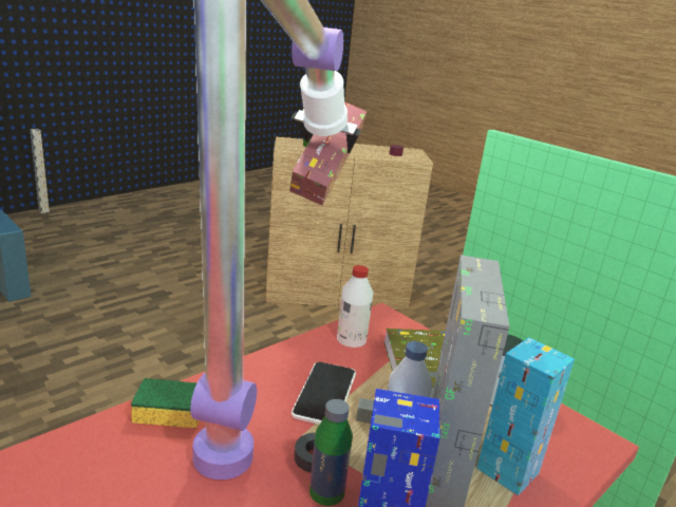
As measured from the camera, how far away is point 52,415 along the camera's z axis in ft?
6.258

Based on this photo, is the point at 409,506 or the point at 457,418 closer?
the point at 409,506

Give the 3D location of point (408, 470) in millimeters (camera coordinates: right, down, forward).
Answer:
(79, 244, 652)

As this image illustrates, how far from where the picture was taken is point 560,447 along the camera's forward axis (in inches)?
36.66

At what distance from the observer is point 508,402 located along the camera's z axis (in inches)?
31.54

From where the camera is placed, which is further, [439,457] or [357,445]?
[357,445]

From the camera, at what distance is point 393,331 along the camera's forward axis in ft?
3.767

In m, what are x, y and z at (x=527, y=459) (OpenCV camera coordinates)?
(0.261, 0.285, 0.801)

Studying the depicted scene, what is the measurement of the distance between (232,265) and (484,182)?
0.916m

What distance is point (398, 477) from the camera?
65.8 cm

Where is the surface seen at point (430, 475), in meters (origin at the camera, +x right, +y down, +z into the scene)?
(0.104, 0.249, 0.651)

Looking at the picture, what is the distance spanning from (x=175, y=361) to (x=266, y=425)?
1.439 m

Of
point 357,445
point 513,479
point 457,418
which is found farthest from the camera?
point 357,445

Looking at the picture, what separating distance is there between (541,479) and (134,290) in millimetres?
2248

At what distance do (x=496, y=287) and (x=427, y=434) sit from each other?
0.226 meters

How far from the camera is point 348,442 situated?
74.5 centimetres

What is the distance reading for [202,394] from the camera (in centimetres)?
76.8

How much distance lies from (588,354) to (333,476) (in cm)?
81.1

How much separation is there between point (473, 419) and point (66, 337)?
6.681 feet

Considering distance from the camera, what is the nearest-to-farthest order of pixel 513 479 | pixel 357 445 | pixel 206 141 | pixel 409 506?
pixel 206 141
pixel 409 506
pixel 513 479
pixel 357 445

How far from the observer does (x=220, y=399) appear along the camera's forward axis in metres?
0.761

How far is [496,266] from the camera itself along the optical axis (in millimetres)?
822

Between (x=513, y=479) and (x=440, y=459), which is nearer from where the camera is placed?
(x=440, y=459)
